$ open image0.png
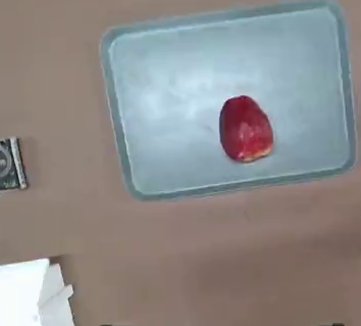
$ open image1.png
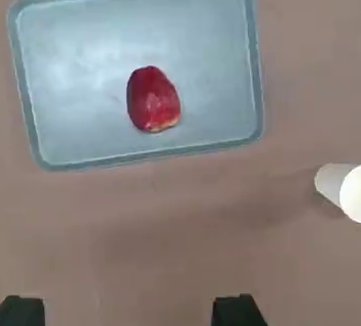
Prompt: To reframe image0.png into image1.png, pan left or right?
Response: right

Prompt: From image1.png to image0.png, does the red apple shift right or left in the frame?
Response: right

